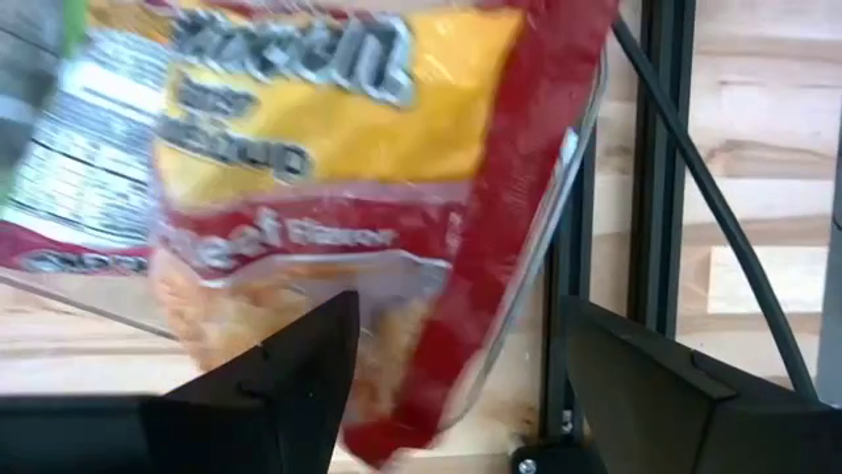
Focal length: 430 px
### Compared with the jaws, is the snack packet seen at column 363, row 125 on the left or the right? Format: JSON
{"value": "left"}

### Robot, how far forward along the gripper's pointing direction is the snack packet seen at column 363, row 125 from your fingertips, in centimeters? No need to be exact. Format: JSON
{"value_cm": 4}

